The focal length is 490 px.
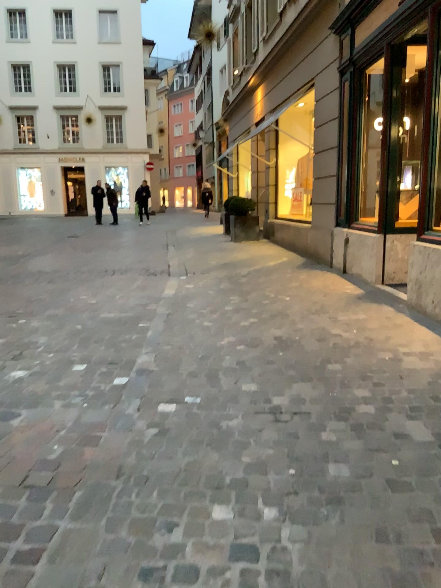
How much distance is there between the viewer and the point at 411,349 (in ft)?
11.9

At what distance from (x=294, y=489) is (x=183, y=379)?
130 cm

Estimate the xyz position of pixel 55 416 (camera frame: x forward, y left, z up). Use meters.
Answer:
(2.68, 0.90, -0.70)

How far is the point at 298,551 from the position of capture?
5.50 ft

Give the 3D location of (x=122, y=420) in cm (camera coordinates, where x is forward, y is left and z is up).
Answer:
(262, 52, -71)

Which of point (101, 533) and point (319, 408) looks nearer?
point (101, 533)

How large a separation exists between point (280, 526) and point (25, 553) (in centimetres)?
90

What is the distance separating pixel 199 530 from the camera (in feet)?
5.81

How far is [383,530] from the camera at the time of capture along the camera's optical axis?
69.5 inches

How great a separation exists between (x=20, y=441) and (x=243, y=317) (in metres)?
2.55

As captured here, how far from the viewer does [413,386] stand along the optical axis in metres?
2.97

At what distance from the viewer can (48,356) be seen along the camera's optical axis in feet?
11.9

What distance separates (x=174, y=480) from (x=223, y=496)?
0.23m

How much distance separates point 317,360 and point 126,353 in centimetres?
140

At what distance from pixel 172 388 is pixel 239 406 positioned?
476 millimetres

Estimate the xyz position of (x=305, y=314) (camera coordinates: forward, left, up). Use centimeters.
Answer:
(467, -82, -26)

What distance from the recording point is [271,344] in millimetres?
3850

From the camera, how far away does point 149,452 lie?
2299 mm

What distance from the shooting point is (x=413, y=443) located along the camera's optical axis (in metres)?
2.33
